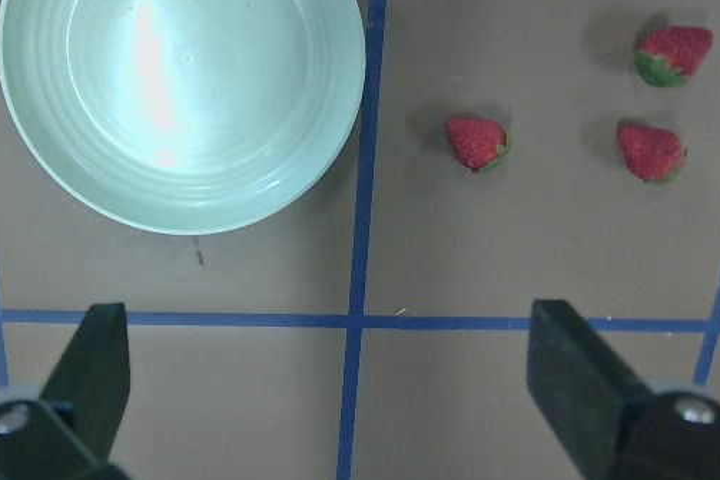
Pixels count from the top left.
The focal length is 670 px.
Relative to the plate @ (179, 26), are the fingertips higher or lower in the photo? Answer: Lower.
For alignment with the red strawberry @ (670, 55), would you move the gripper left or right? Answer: Right.
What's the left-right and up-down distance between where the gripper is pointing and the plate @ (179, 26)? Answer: 72 millimeters left and 64 millimeters up.
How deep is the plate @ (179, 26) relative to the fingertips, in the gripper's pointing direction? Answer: 231 millimeters.
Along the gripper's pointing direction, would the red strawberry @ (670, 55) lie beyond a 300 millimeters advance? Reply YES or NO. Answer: NO.
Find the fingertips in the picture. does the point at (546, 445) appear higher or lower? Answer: Lower.
